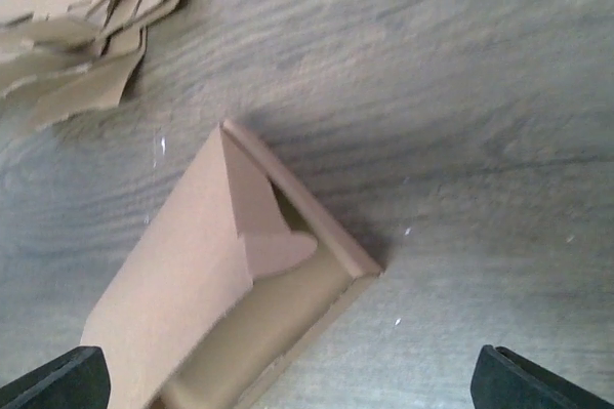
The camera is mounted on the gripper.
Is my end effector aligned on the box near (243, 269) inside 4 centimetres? Yes
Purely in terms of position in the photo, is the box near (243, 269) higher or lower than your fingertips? The box near (243, 269) is higher in the photo.
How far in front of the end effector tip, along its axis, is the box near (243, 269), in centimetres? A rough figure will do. Around 4 centimetres forward.
